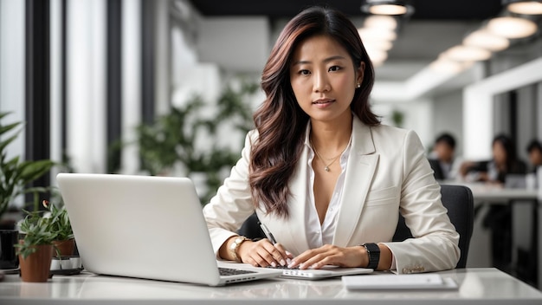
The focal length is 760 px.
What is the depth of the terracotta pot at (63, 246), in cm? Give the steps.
Edge pixels: (53, 247), (74, 247)
Real span ≈ 5.8 cm
Span in the image = 74 − 53 = 21 px
Distance = focal length × real span / span in the image = 760 × 5.8 / 21 = 209.9 cm
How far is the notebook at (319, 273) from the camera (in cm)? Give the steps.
Edge pixels: (281, 274), (372, 272)
Real span ≈ 22.7 cm
Span in the image = √((372 − 281)² + (274 − 272)²) = 91 px
Distance = focal length × real span / span in the image = 760 × 22.7 / 91 = 189.6 cm
